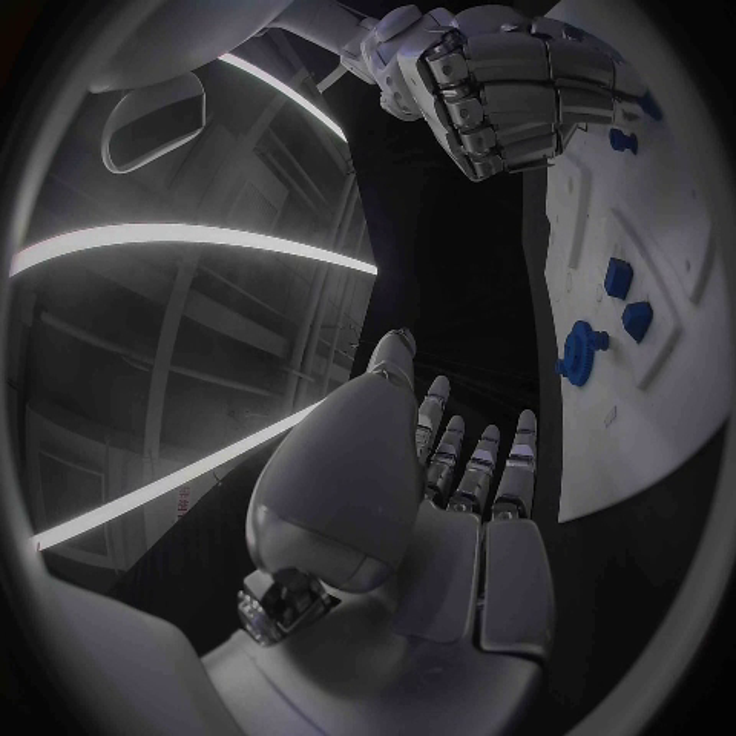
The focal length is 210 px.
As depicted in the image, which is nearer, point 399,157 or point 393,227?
point 399,157

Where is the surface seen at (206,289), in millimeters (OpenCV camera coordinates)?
(-1626, -635, 1618)

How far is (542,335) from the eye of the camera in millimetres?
336

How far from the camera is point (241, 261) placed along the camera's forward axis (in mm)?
1838

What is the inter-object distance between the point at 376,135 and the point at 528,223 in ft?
3.641

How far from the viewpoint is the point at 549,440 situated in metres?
0.241

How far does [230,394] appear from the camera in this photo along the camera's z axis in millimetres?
2050

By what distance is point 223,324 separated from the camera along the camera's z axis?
5.805 feet

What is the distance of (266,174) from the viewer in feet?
6.222

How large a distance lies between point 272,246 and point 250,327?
882 millimetres

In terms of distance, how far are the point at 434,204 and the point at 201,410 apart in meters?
2.631

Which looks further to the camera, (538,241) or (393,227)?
(393,227)

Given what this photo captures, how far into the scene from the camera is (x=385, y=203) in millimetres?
1333

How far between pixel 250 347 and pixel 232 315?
374 millimetres

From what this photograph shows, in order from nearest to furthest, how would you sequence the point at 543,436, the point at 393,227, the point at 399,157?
the point at 543,436
the point at 399,157
the point at 393,227

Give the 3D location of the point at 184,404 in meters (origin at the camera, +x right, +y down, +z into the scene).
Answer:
(-1.968, 0.295, 1.666)

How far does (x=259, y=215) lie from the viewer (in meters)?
1.984
